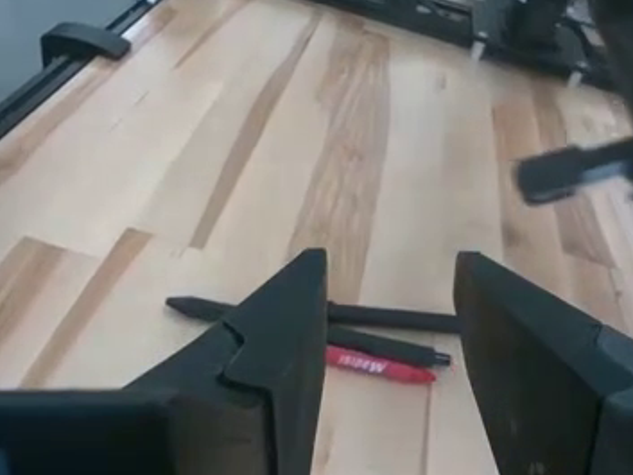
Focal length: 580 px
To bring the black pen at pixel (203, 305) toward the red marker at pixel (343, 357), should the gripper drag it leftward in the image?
no
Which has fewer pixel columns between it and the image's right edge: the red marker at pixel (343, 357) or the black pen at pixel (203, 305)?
the red marker
